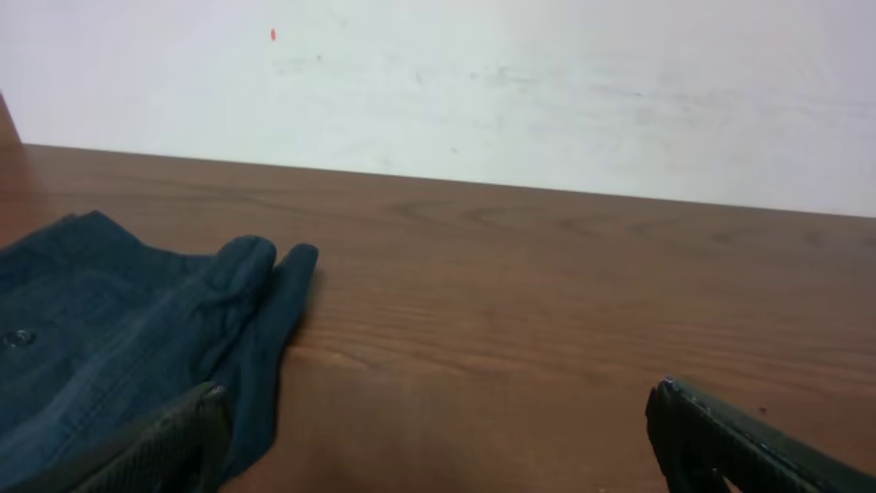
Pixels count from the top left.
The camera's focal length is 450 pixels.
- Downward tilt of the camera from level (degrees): 32°
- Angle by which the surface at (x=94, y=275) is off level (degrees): 6°
